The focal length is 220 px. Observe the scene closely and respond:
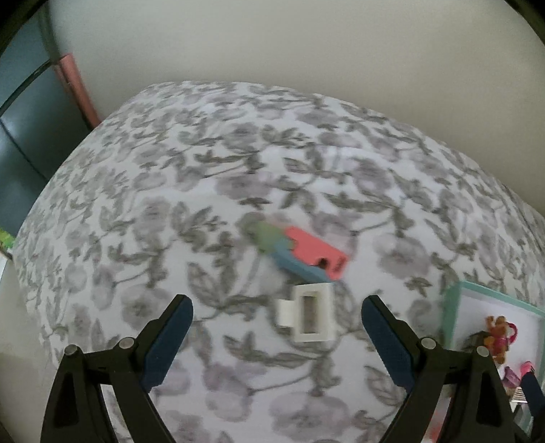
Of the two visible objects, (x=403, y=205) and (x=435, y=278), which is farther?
(x=403, y=205)

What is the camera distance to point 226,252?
23.6cm

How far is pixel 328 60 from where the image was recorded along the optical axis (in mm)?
356

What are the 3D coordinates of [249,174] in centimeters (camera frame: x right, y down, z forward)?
(-3.0, -6.3, 29.2)

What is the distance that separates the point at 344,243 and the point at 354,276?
0.04 meters

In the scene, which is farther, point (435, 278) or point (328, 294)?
point (435, 278)

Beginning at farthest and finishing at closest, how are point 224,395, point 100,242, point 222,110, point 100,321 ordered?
point 222,110 > point 100,242 > point 100,321 > point 224,395

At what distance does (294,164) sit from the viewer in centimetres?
29.6

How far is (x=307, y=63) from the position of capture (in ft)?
1.25

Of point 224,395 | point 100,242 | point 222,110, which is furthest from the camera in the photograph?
point 222,110

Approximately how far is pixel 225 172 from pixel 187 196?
2.40 inches

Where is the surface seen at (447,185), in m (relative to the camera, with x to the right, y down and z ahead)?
(0.278, -0.063, 0.268)

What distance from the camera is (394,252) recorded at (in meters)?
0.22

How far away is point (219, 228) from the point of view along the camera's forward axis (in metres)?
0.25

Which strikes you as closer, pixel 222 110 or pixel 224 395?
pixel 224 395

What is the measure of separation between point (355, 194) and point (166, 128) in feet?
1.23

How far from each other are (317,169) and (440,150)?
10.24 inches

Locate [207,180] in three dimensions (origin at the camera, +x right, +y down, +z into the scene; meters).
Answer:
(-0.087, -0.056, 0.285)

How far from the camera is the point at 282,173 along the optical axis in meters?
0.29

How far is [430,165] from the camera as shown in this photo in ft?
0.95

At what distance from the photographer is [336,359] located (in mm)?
172

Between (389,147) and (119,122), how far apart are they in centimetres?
63.8

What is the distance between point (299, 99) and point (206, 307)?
0.40m
